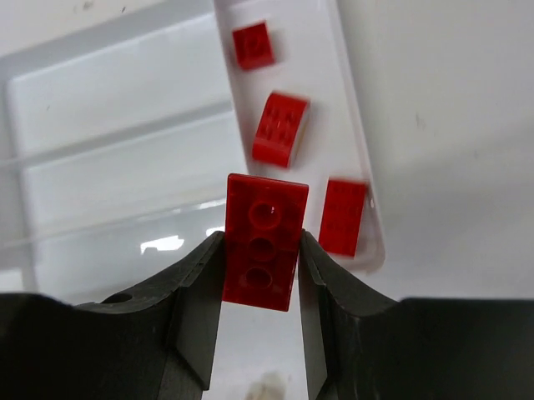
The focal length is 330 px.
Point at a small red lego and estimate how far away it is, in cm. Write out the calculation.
Position in the image: (345, 195)
Edges: (336, 253), (348, 181)
Size in the image = √((348 - 336)² + (253 - 181)²) = 73 px
Actual size ≈ 6.0 cm
Depth = focal length · actual size / size in the image = 330 · 6.0 / 73 = 27.1 cm
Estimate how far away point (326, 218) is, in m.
0.27
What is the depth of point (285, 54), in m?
0.30
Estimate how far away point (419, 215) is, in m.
0.28
